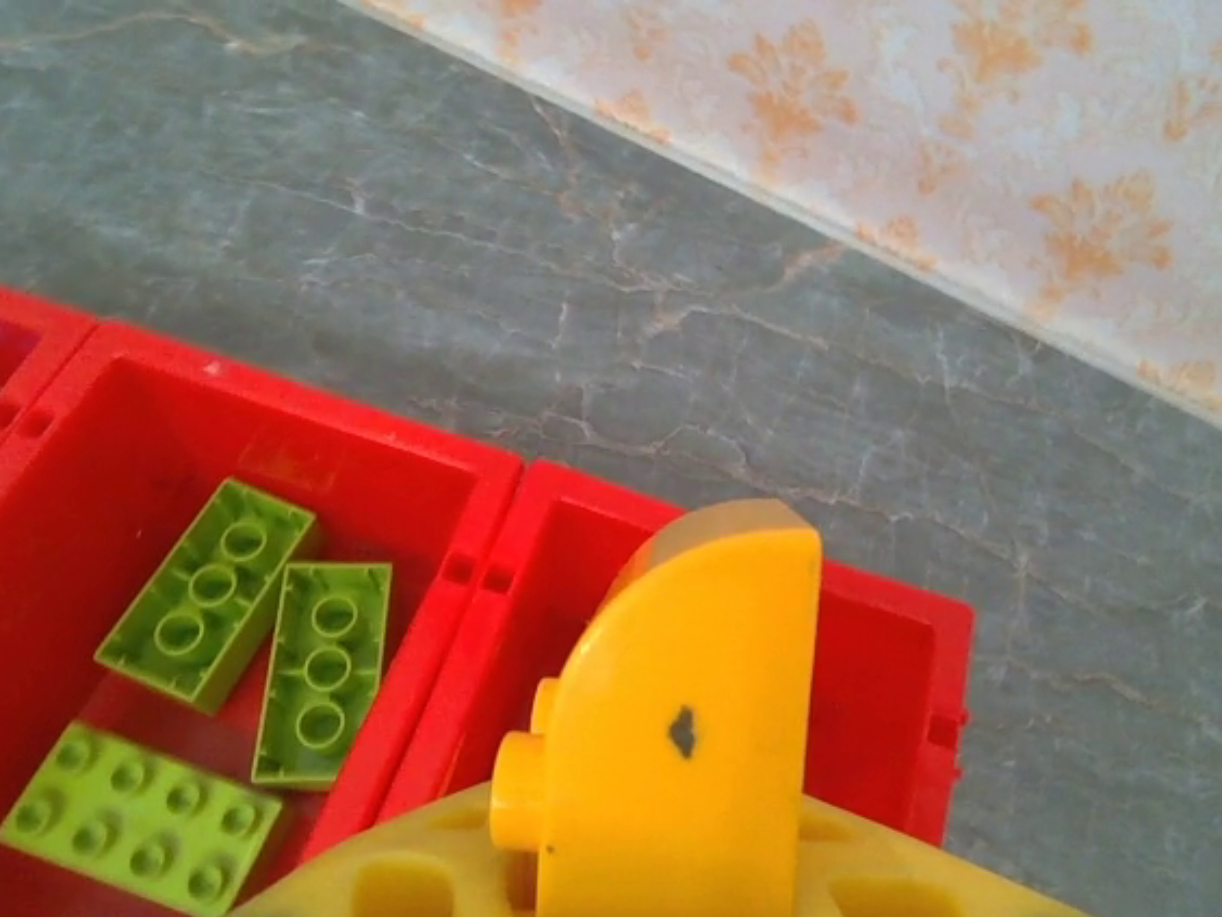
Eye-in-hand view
what length is the lime green studded plastic brick at (113, 811) about 6.3 cm
Checking: how far is the lime green studded plastic brick at (113, 811) from my camera right now? about 22.0 cm
